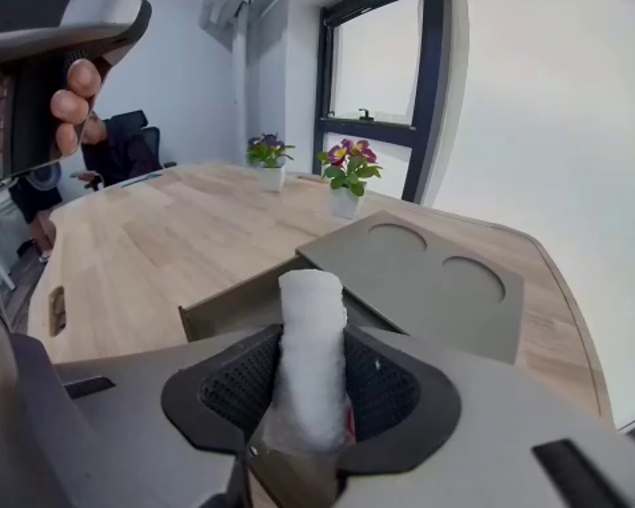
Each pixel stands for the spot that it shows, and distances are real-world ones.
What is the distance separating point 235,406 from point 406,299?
155 millimetres

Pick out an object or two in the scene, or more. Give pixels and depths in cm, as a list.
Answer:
- white roll (311,335): 9.8 cm
- box (224,304): 18.8 cm

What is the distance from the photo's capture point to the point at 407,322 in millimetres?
157

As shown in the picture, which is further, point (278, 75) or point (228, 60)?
point (228, 60)

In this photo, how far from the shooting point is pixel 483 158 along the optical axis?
24.73 inches

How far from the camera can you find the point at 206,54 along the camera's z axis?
123.0 cm

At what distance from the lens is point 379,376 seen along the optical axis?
76mm

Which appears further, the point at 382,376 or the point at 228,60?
the point at 228,60

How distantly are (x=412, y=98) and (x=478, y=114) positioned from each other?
334mm

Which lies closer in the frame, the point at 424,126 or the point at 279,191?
the point at 279,191

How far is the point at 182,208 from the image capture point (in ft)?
1.316

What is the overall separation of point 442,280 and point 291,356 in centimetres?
17.7

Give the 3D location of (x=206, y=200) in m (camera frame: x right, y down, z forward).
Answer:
(-0.276, -0.127, 0.443)

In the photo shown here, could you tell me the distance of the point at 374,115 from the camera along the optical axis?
99.8 centimetres

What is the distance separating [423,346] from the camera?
0.079 metres

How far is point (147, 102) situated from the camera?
123.1 centimetres

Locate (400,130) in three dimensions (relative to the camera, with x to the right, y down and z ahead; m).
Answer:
(0.425, -0.609, 0.850)

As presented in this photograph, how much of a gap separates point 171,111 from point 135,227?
6.625ft
